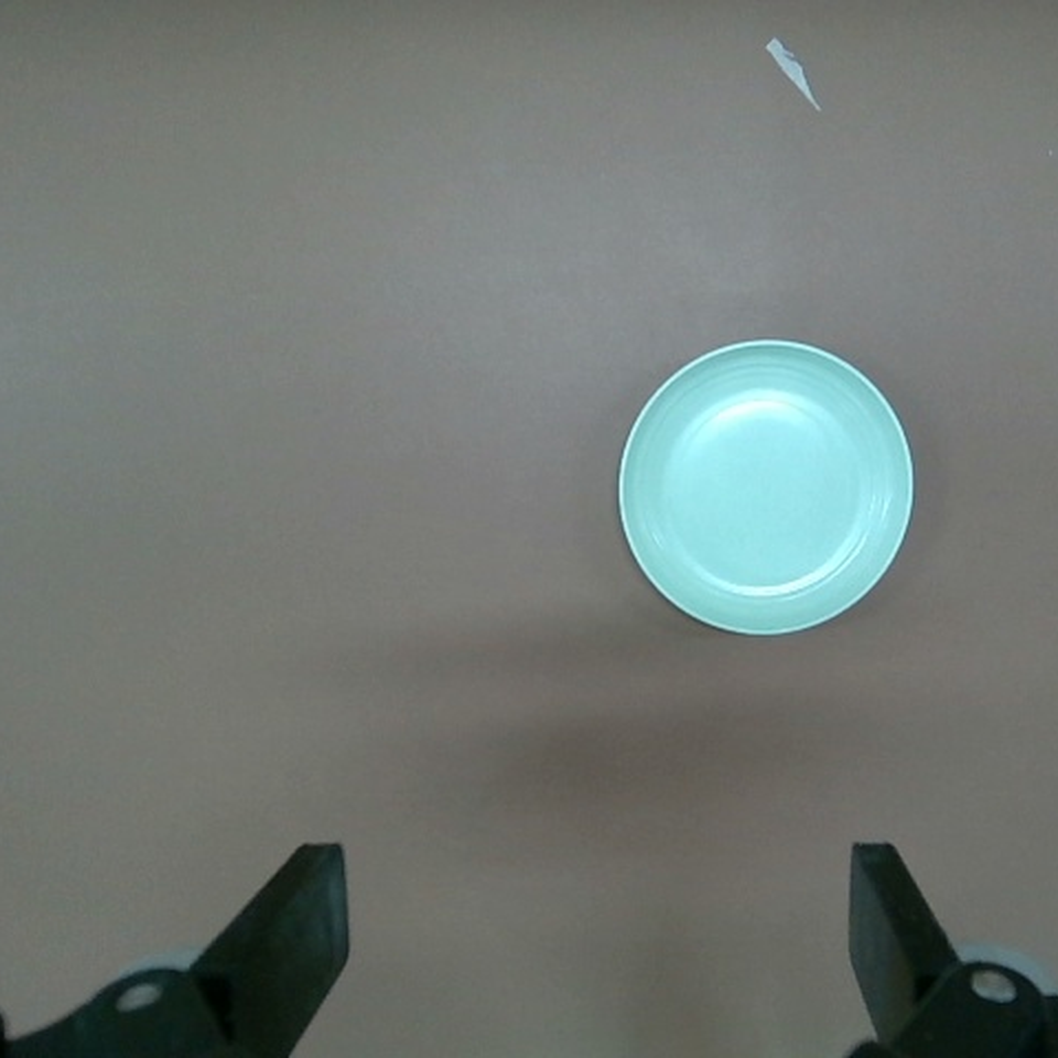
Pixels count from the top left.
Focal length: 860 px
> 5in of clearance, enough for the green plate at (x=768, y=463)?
no
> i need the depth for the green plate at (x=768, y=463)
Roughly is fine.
59cm
